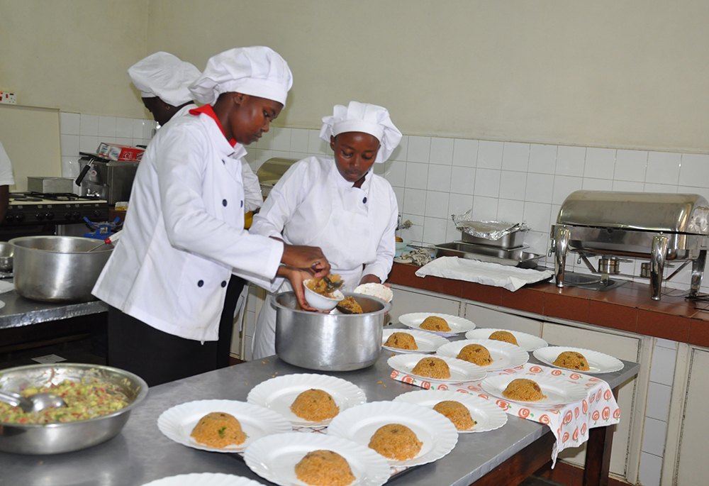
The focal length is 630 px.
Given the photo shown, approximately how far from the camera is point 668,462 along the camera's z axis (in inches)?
121

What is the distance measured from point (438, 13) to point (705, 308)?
2.59 metres

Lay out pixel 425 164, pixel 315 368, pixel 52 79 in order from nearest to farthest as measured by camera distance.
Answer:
pixel 315 368, pixel 425 164, pixel 52 79

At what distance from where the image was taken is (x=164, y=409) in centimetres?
157

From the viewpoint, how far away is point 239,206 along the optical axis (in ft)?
7.39

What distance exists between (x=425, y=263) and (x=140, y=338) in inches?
85.7

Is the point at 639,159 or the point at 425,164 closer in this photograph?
the point at 639,159

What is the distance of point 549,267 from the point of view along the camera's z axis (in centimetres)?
402

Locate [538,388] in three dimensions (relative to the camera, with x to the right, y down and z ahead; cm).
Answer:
(53, 42, 182)

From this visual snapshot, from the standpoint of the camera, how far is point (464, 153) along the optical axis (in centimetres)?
433

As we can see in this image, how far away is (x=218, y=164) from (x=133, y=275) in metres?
0.46

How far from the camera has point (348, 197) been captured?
2.84 m

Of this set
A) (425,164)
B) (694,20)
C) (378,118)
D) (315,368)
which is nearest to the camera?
(315,368)

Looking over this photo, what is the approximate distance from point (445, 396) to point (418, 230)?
2913 mm

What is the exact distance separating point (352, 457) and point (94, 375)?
65cm

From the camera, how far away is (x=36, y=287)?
2443mm

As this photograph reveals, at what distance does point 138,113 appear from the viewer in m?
6.10

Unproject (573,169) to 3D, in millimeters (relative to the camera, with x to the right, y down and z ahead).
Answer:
(1368, -455, 3924)

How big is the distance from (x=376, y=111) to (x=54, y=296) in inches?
59.1

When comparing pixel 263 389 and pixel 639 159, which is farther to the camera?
pixel 639 159

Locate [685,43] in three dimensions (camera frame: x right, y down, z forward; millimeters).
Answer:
(1872, -1127, 3562)

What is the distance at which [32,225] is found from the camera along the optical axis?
4.63m
